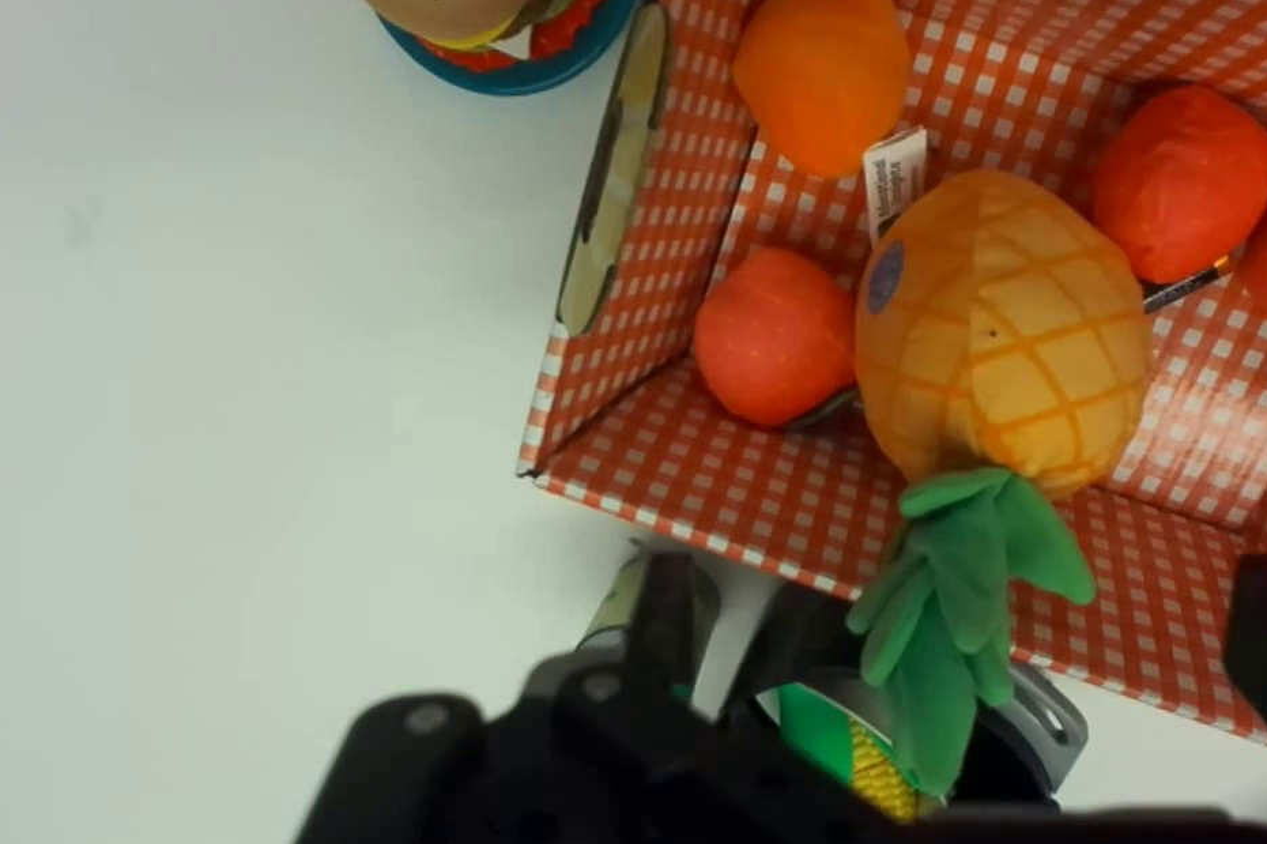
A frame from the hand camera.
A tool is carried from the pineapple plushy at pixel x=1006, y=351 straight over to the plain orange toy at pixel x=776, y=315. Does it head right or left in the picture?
left

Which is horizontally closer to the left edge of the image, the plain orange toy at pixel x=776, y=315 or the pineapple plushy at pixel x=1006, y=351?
the plain orange toy

